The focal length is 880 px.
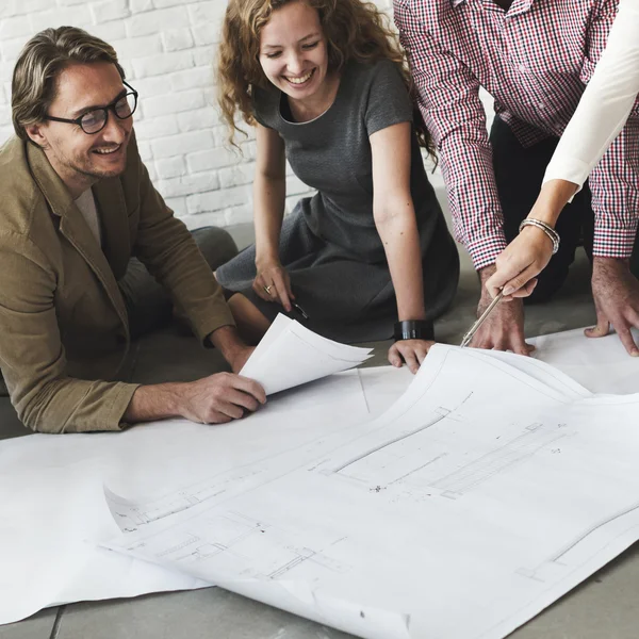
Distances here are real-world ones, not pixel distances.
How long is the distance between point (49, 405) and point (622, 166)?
1.02 metres

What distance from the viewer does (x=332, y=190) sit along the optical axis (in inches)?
72.9

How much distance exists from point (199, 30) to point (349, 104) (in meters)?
1.77

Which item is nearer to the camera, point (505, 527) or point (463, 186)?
point (505, 527)

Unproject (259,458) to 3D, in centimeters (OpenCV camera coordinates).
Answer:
(-8, 19, 118)

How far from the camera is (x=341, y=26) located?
5.35 feet

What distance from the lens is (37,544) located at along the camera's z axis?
3.45ft

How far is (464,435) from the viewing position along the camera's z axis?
1138mm

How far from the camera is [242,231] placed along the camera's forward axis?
3271 mm

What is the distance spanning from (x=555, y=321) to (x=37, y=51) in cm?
105

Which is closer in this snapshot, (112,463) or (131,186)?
(112,463)

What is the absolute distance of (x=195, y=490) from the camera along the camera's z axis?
1.10 meters

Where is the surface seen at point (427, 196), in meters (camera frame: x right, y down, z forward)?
(0.23, -0.27, 1.92)

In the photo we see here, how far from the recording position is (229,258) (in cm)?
241

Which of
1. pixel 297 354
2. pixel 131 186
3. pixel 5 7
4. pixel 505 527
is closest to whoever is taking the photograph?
pixel 505 527

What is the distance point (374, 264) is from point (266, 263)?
0.24 meters

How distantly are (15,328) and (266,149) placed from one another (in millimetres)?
725

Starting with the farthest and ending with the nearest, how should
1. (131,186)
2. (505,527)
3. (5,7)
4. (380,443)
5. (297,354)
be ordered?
(5,7) > (131,186) > (297,354) > (380,443) > (505,527)

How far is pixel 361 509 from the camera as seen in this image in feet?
3.21

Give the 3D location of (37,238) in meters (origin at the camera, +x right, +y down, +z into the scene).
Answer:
(-0.45, -0.13, 1.40)

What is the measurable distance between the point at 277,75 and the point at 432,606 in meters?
1.08

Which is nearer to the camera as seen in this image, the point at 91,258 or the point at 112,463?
the point at 112,463

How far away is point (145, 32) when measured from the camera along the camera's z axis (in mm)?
3244
